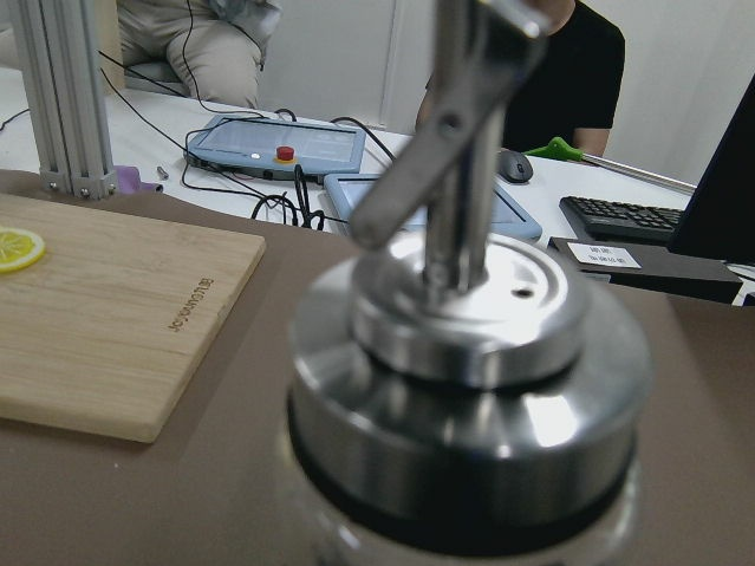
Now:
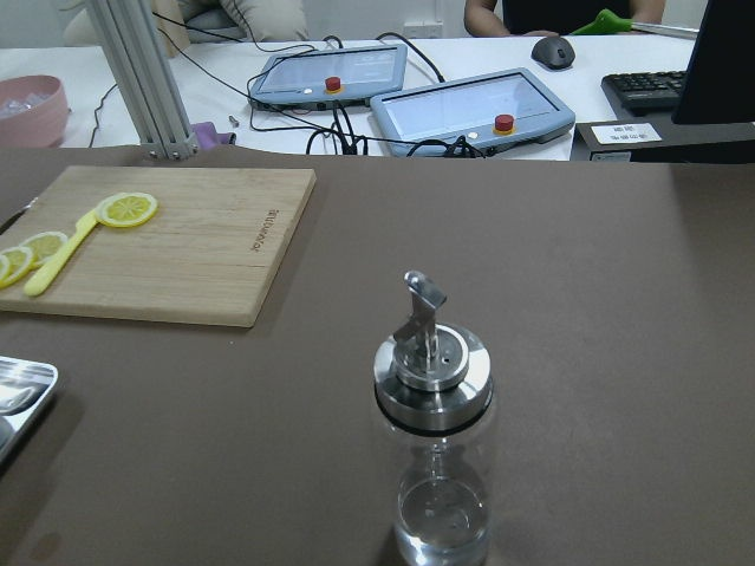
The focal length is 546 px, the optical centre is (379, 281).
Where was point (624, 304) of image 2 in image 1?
[655, 462]
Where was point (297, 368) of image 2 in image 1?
[215, 519]
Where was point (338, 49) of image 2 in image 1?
[291, 122]
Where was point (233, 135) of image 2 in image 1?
[159, 187]
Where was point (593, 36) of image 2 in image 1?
[546, 159]
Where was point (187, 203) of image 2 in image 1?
[87, 253]
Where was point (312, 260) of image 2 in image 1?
[251, 353]
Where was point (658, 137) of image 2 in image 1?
[637, 264]
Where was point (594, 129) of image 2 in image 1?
[571, 246]
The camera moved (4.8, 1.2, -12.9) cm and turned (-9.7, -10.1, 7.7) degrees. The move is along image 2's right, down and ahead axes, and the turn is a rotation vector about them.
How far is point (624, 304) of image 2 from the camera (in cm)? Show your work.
Same point in image 1: (655, 462)
Lens distortion: small
With the camera's turn undone = (655, 462) rotated by (9.7, 10.1, -7.7) degrees = (794, 331)
Parallax in x = 794 - 624 = 170 px
Pixels from centre = 794 - 379 = 415 px
Depth = (focal length × move right - pixels from centre × move ahead) / parallax = (546 × 4.8 - 415 × (-12.9)) / 170 = (2620.8 - (-5353.5)) / 170 = 7974.3 / 170 = 46.9 cm
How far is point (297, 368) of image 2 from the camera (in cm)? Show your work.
Same point in image 1: (215, 519)
Lens distortion: small
With the camera's turn undone = (215, 519) rotated by (9.7, 10.1, -7.7) degrees = (346, 422)
Parallax in y = 422 - 368 = 54 px
Pixels from centre = 422 - 281 = 141 px
Depth = (focal length × move down - pixels from centre × move ahead) / parallax = (546 × 1.2 - 141 × (-12.9)) / 54 = (655.2 - (-1818.9)) / 54 = 2474.1 / 54 = 45.8 cm
